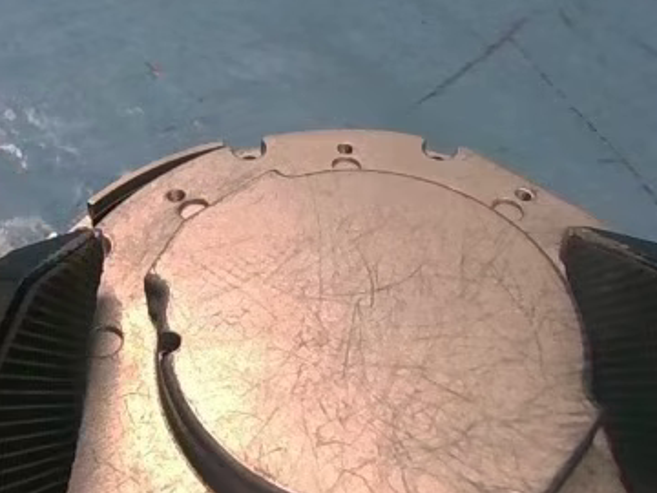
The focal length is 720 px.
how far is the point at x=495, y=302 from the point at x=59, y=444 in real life 2.4 inches.
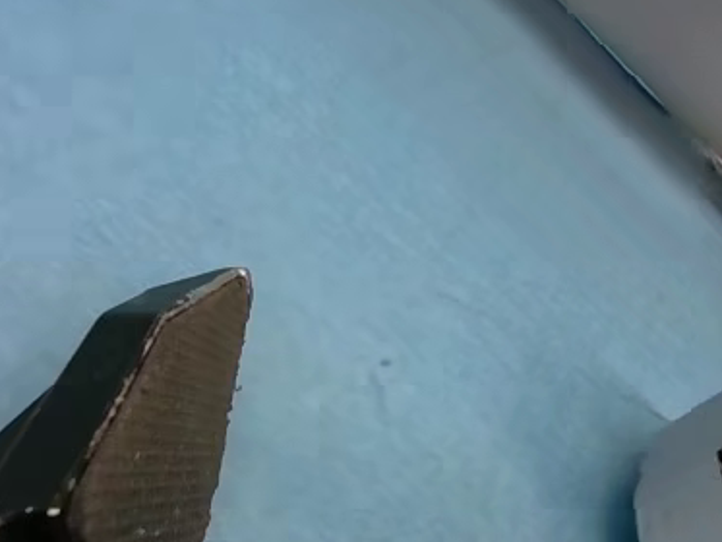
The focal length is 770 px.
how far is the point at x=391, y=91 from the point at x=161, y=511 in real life 9.0 inches.
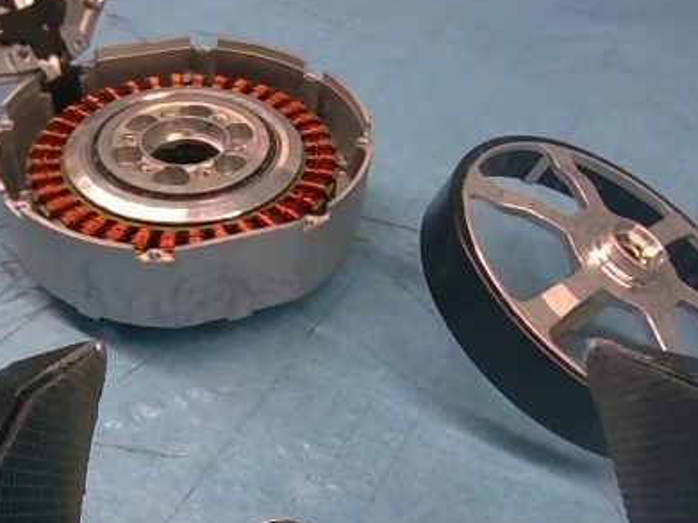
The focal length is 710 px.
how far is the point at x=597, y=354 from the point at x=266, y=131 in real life 5.0 inches.
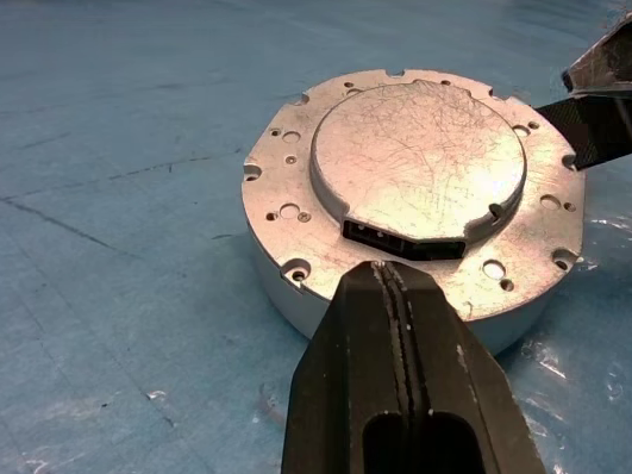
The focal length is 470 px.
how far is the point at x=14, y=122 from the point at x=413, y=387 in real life 10.2 inches.
